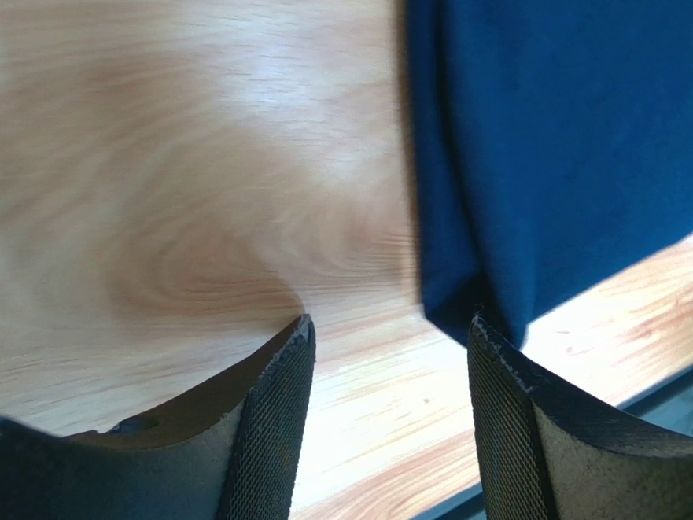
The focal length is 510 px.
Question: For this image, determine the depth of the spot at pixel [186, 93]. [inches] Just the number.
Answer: 4.3

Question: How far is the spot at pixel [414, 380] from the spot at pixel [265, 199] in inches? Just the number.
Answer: 3.9

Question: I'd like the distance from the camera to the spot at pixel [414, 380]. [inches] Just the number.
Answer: 7.6

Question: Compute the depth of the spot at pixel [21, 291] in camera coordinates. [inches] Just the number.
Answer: 4.4

